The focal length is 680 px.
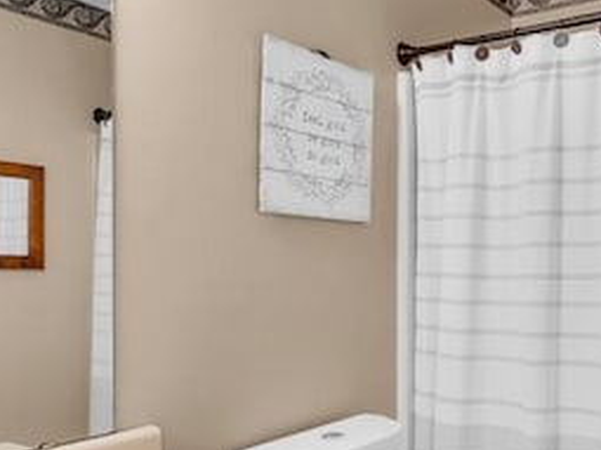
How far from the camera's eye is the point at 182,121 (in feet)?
5.10

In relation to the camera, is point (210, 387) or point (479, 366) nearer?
point (210, 387)

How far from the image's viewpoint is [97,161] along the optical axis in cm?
141

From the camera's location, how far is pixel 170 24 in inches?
60.9

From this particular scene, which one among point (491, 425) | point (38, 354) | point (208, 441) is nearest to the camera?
point (38, 354)

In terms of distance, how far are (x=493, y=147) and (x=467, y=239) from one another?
0.91 feet

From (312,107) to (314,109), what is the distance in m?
0.01

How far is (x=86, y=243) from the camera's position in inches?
54.6

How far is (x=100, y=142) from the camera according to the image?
4.63 feet

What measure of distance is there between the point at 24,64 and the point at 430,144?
1.14 m

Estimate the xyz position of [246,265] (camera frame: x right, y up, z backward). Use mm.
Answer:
(-114, -99, -1679)

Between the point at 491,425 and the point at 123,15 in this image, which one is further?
the point at 491,425

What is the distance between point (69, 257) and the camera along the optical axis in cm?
137

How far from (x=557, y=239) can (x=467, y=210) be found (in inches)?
11.3

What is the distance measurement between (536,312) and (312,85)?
850 mm

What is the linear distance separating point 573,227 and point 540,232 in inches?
3.6

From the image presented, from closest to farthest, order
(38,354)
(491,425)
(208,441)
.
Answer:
(38,354), (208,441), (491,425)

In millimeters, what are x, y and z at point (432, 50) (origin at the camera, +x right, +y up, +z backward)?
(410, 526, -2069)

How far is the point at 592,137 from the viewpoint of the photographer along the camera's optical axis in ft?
5.66

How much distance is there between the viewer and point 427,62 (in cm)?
208

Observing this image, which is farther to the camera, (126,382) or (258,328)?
(258,328)

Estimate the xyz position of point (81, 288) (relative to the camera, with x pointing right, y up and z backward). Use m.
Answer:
(-0.39, -0.12, -1.39)

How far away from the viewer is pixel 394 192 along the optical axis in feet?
6.99
